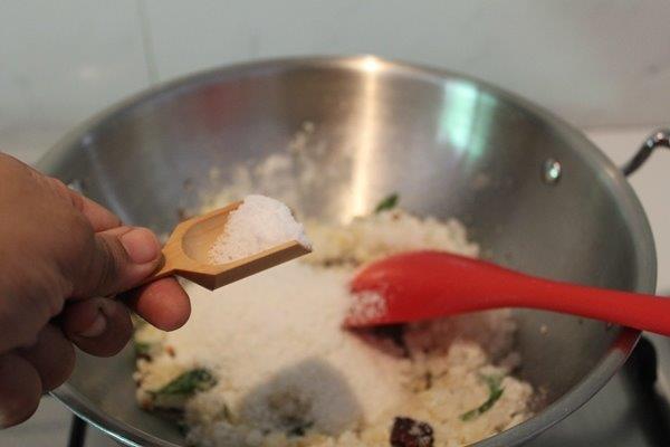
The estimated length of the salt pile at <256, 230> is 3.2 centimetres.
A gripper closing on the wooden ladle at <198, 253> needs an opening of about 2.7 centimetres.
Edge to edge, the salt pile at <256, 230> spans 1.9 centimetres.
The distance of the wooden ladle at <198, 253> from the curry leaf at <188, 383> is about 10.4 centimetres.
